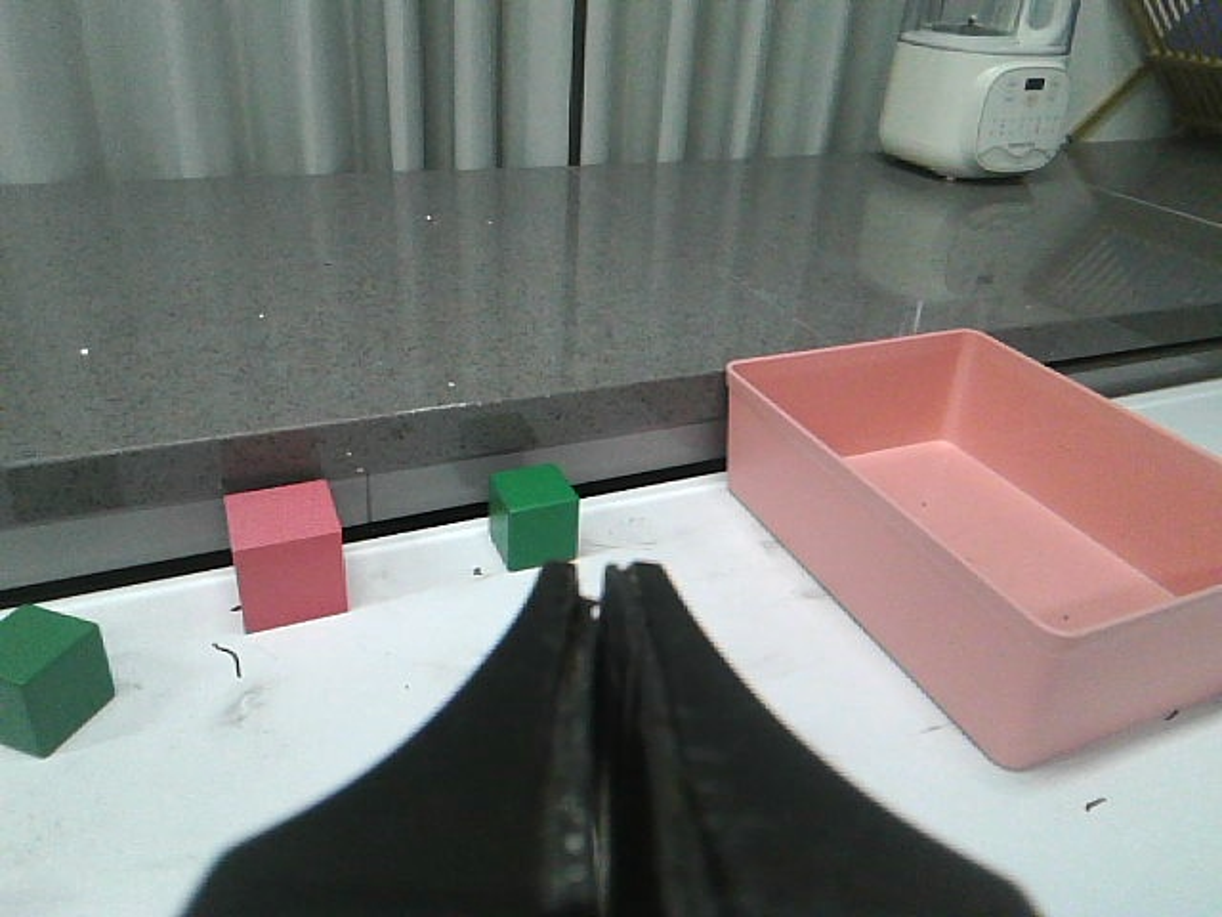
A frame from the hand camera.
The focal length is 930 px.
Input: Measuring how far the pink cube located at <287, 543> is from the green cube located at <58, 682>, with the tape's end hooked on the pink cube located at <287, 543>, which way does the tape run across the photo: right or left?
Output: left
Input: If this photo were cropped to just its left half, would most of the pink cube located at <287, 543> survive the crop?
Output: yes
